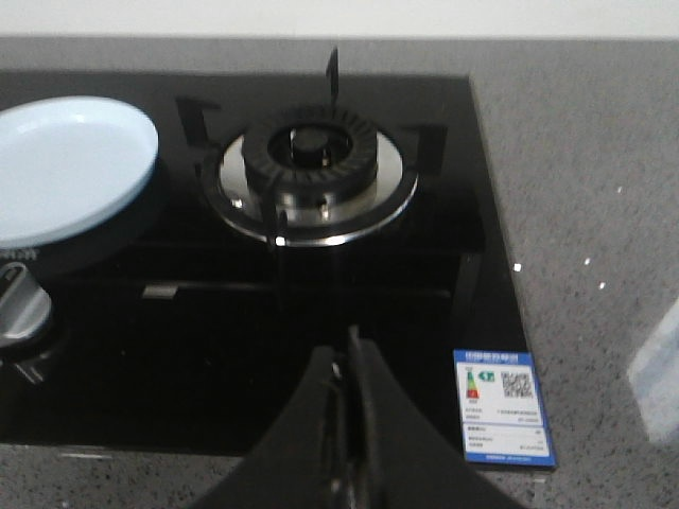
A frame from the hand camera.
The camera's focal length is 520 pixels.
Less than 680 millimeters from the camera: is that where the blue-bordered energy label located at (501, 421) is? Yes.
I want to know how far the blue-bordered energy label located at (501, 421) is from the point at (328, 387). 228 millimeters.
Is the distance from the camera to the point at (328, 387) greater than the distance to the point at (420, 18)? No.
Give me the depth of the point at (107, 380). 313 millimeters.
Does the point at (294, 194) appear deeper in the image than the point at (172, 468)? Yes.
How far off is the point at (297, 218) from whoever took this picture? 388 millimeters.
